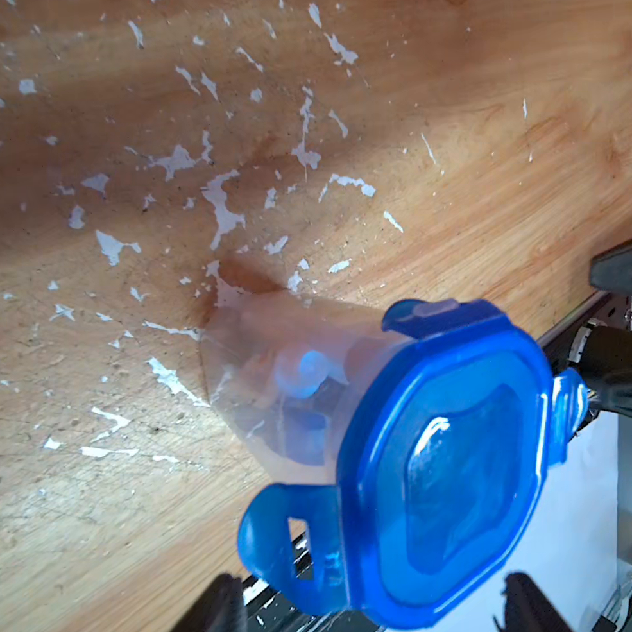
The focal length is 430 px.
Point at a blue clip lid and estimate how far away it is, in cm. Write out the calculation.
Position in the image: (466, 418)
Edge pixels: (320, 613), (521, 330)
Apparent size = √((521 − 320)² + (613 − 330)²) = 347 px
True size ≈ 8.4 cm
Distance from the camera = focal length × true size / apparent size = 430 × 8.4 / 347 = 10.4 cm
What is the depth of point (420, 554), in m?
0.11
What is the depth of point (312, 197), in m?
0.23
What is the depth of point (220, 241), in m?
0.21
